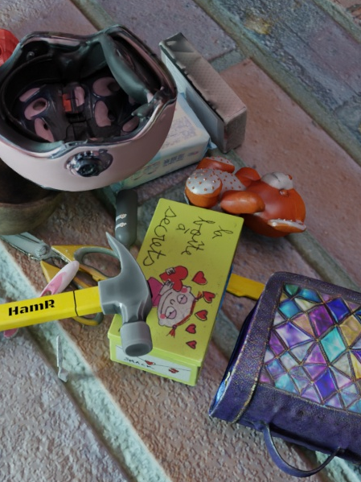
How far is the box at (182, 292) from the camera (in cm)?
94.8
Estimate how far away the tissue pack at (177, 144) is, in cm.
108.8
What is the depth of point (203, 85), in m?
1.10
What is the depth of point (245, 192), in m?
0.98
